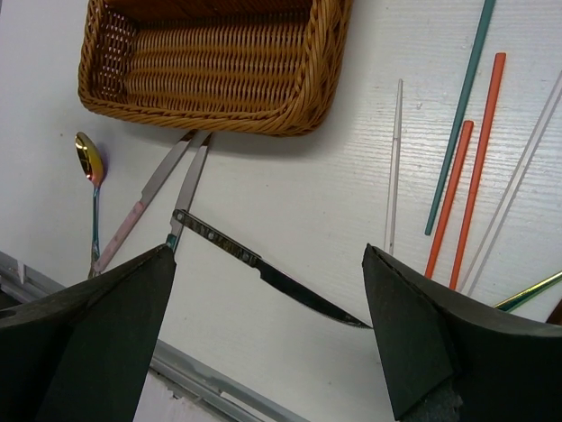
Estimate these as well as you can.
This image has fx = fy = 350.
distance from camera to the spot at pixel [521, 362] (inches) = 2.0
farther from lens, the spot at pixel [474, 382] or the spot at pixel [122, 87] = spot at pixel [122, 87]
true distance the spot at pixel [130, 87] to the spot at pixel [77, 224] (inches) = 8.0
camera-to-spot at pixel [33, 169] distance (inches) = 21.6
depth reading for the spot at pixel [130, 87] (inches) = 16.9
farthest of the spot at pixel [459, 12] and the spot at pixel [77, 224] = spot at pixel [77, 224]
